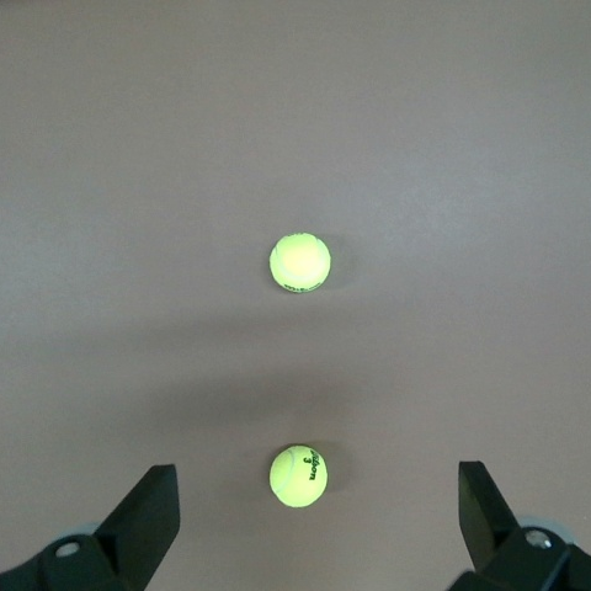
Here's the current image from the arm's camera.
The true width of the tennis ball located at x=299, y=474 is 6.5 centimetres.
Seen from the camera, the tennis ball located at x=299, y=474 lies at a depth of 53.7 centimetres.
